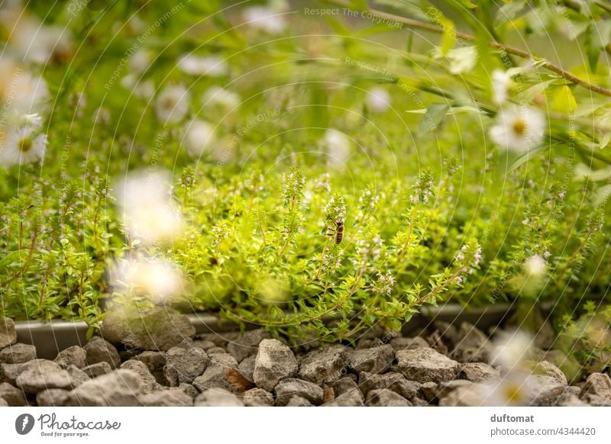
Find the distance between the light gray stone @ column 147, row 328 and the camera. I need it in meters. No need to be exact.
0.44 m.

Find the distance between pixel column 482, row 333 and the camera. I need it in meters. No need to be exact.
0.48 m.

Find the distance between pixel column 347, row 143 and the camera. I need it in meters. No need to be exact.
0.60 m.

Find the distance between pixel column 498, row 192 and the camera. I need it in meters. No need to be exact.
0.51 m.

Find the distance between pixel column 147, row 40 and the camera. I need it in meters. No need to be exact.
0.52 m.

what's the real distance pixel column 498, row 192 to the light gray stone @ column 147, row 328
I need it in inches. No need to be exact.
9 in.

